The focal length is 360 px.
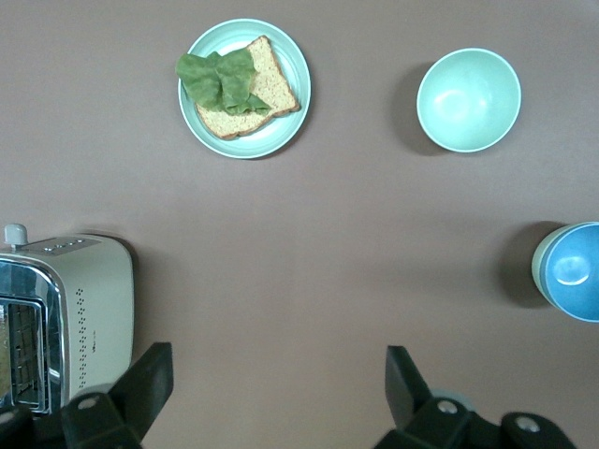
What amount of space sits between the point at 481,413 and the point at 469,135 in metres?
0.45

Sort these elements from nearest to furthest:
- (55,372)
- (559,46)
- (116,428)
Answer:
(116,428) < (55,372) < (559,46)

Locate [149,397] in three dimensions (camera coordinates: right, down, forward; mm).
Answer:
(-55, 61, 130)

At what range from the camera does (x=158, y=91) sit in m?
0.57

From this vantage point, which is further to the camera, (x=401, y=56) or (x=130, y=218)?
(x=130, y=218)

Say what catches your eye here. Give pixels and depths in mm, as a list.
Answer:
- green bowl [535,272]: 519 mm
- blue bowl [573,273]: 530 mm

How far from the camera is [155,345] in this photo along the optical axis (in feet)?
0.47

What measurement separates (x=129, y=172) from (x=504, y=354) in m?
0.67

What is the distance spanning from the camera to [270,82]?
52.7 centimetres

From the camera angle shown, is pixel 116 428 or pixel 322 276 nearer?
pixel 116 428

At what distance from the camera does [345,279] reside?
58.3 cm

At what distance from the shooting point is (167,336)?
2.058 feet

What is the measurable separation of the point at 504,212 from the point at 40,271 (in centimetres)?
63.9

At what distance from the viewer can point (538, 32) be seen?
0.51m

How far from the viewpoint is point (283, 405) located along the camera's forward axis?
0.62 m

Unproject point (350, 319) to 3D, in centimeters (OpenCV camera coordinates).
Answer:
(7.8, 14.8, 59.1)

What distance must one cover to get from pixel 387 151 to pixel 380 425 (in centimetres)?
45.6

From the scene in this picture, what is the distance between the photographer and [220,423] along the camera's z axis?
64.0 cm
